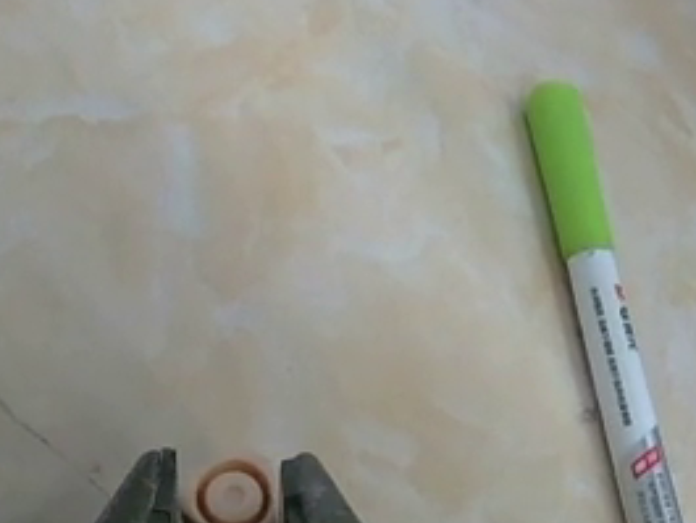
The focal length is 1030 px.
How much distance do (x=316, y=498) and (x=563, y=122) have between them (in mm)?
148

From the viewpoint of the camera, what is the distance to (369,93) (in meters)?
0.228

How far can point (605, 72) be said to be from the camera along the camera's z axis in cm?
27.9

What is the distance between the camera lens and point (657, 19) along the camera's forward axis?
0.996 feet

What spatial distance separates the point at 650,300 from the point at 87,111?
0.139 metres

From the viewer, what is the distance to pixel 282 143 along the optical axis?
0.685 ft

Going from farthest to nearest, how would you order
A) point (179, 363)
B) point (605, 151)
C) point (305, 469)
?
point (605, 151) > point (179, 363) > point (305, 469)

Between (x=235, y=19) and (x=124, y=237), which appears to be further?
(x=235, y=19)

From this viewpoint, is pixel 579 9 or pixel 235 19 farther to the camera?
pixel 579 9

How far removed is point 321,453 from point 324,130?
0.070 metres

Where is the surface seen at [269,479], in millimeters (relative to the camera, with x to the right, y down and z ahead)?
(-10, 28, 131)

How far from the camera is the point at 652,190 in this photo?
0.269 meters

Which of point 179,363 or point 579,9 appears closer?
point 179,363

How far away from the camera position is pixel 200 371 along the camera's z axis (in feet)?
0.579

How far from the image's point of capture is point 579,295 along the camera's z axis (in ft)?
0.758

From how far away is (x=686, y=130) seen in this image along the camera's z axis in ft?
0.946

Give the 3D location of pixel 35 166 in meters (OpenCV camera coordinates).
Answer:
(-0.055, -0.017, 0.176)

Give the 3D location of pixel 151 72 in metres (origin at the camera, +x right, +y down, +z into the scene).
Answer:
(-0.038, -0.036, 0.198)

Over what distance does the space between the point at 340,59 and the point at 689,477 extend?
0.393ft

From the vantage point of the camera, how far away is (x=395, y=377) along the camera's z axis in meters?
0.199

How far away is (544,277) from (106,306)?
105 mm

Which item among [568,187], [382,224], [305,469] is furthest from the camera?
[568,187]
